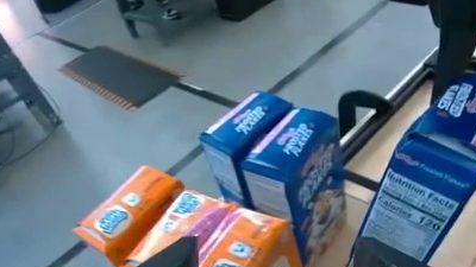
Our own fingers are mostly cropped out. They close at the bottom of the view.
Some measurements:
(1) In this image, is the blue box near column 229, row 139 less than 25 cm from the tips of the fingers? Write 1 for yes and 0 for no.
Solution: 1
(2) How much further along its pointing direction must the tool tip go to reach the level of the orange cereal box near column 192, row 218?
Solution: 13 cm
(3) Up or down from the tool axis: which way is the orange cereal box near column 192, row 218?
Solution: down
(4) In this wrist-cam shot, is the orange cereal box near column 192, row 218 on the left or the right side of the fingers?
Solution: left
